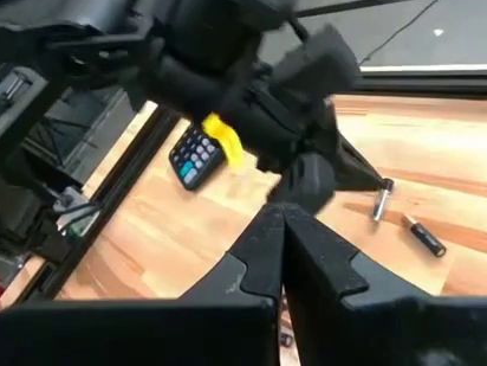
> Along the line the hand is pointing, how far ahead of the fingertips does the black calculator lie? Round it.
0.42 m
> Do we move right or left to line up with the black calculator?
Left
